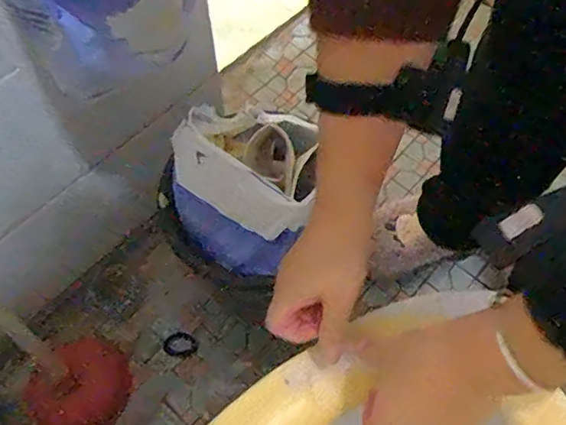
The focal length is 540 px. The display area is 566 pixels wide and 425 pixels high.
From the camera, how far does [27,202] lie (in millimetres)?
669

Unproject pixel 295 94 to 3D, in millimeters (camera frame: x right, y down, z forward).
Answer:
(26, -242, 1100)

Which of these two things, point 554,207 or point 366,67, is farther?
point 366,67

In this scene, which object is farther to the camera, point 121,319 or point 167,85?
point 121,319

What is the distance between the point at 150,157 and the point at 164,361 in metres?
0.318

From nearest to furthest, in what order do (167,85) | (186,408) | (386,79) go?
(386,79), (167,85), (186,408)

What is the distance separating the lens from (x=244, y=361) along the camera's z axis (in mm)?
846

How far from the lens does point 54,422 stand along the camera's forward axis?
77.4 cm

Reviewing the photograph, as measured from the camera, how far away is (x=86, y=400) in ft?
2.619

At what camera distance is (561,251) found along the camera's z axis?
29.3cm

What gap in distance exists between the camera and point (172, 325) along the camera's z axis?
2.805 ft

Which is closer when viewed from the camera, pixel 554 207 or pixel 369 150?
pixel 554 207

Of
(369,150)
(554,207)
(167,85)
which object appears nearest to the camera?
(554,207)

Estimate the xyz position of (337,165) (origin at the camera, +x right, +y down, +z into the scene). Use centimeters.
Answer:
(4.0, -3.4, 39.4)

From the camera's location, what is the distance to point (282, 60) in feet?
3.750

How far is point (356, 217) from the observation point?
1.318ft

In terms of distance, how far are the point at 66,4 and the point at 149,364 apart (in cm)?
57.7

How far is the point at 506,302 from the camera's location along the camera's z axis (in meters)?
0.302

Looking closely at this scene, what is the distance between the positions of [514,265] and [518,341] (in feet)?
0.138

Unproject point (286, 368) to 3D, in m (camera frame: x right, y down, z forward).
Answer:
(0.003, 0.132, 0.455)

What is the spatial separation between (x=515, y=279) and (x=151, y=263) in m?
0.655

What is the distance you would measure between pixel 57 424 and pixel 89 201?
0.327 meters

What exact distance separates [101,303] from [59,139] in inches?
11.55
